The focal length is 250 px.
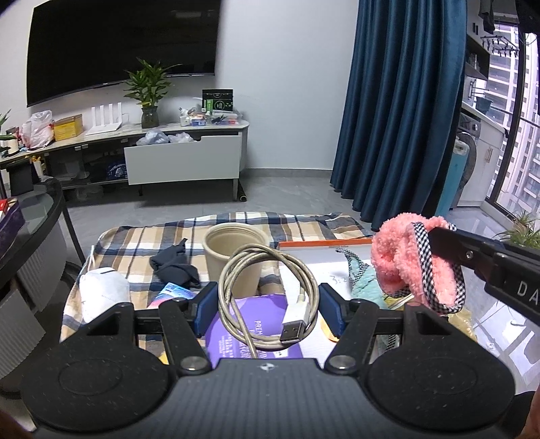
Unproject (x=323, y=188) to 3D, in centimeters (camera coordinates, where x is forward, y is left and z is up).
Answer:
(146.7, -30.7, 25.7)

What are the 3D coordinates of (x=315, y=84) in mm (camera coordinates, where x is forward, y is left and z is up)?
(1218, -246, 825)

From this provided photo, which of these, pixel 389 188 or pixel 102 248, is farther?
pixel 389 188

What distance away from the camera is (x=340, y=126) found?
4.568 feet

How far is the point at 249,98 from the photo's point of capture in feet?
3.97

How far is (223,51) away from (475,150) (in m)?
1.60

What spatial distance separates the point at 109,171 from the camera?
3.285 ft

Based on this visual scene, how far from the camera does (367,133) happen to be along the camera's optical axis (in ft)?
3.71

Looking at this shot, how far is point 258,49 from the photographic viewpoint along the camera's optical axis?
1.05 metres

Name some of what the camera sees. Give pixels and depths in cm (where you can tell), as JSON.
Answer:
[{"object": "fluffy pink cloth", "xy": [405, 260]}, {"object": "beige cup", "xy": [218, 264]}, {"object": "long media console", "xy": [182, 158], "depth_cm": 97.5}, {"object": "coiled USB cable", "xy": [270, 287]}, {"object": "teal cloth", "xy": [365, 280], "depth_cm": 28.1}, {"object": "white mask", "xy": [101, 290], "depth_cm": 24.3}]

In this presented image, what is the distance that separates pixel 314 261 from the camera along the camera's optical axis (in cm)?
35.2

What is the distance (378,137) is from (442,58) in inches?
20.17

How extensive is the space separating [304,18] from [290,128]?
680 mm

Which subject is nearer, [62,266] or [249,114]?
[62,266]

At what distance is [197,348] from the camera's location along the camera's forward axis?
66 millimetres

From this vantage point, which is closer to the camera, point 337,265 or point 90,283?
point 90,283

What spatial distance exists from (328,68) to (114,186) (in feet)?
4.55

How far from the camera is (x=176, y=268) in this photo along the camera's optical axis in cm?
30.1
